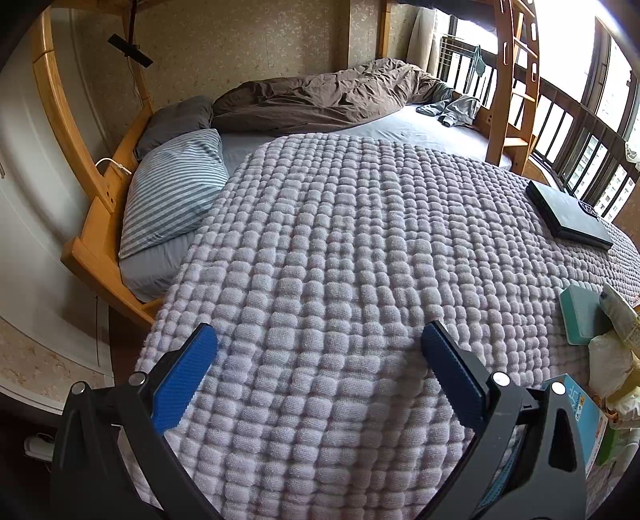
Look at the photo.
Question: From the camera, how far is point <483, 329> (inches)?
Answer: Its depth is about 4.2 in.

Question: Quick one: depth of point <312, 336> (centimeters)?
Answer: Around 10.8 cm.

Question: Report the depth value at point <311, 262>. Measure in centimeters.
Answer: Point <311, 262> sits about 13.1 cm away.

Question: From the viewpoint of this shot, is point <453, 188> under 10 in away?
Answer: yep

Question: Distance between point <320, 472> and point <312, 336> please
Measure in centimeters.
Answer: That's roughly 6.2 cm.

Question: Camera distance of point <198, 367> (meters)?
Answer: Somewhere near 0.085 m.

